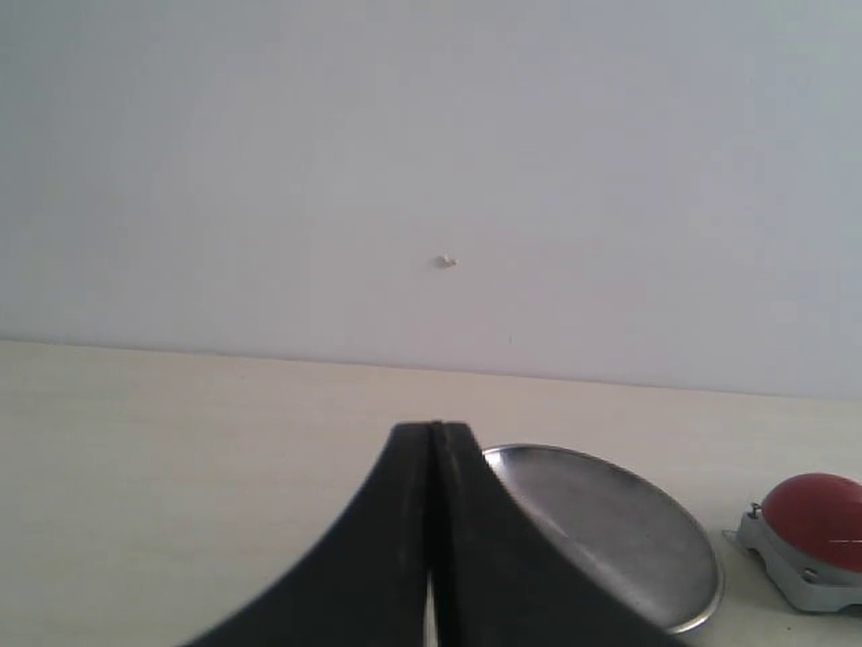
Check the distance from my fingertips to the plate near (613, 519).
around 447mm
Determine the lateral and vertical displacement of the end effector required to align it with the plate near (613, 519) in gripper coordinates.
142mm right, 274mm down
